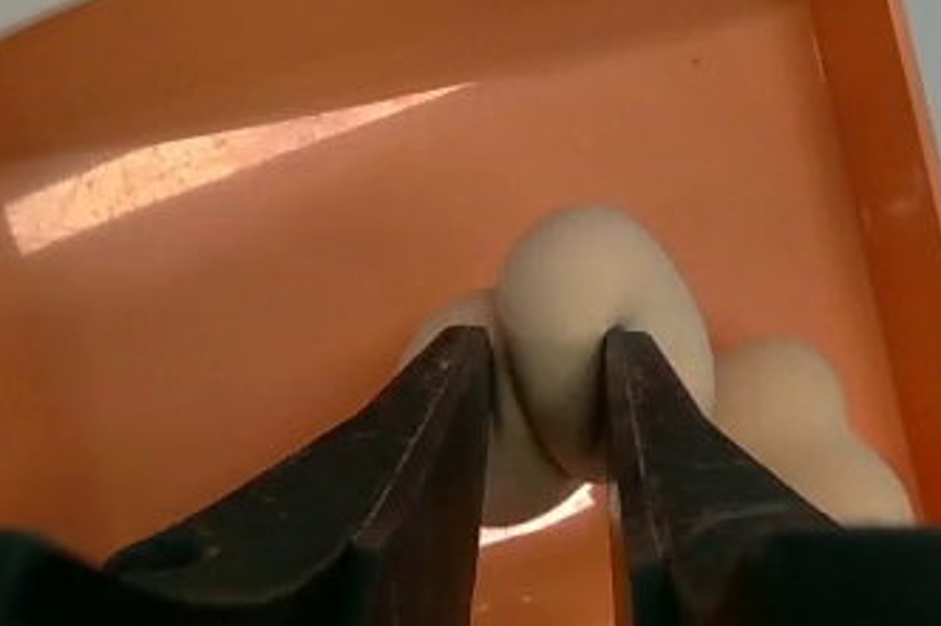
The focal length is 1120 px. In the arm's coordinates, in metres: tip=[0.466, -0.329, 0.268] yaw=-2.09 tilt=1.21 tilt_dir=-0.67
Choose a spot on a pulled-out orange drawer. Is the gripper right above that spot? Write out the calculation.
Pulled-out orange drawer: pixel (270, 250)
Going straight down, the gripper lands at: (545, 354)
Error right in the image ≈ -0.032 m
Error up in the image ≈ 0.028 m
Image right, in the arm's axes = (cos(yaw), sin(yaw)) = (cos(-2.09), sin(-2.09)) = (-0.496, -0.868)
Image up, in the arm's axes = (-sin(yaw), cos(yaw)) = (0.868, -0.496)
Move = error right · image right + error up · image up = -0.032 · (-0.496, -0.868) + 0.028 · (0.868, -0.496) = (0.040, 0.014) m
Goal = tip + move = (0.466, -0.329) + (0.040, 0.014) = (0.506, -0.315) m
Length of the move = √(0.040² + 0.014²) = 0.042 m
Lined up (within 0.02 m)? 0.042 ≥ 0.02, so no
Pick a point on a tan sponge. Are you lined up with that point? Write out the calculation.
Tan sponge: pixel (585, 281)
Going straight down, the gripper lands at: (545, 354)
Error right in the image ≈ 0.003 m
Error up in the image ≈ 0.009 m
Image right, in the arm's axes = (cos(yaw), sin(yaw)) = (cos(-2.09), sin(-2.09)) = (-0.496, -0.868)
Image up, in the arm's axes = (-sin(yaw), cos(yaw)) = (0.868, -0.496)
Move = error right · image right + error up · image up = 0.003 · (-0.496, -0.868) + 0.009 · (0.868, -0.496) = (0.006, -0.007) m
Goal = tip + move = (0.466, -0.329) + (0.006, -0.007) = (0.472, -0.336) m
Length of the move = √(0.006² + (-0.007)²) = 0.009 m
Lined up (within 0.02 m)? 0.009 < 0.02, so yes
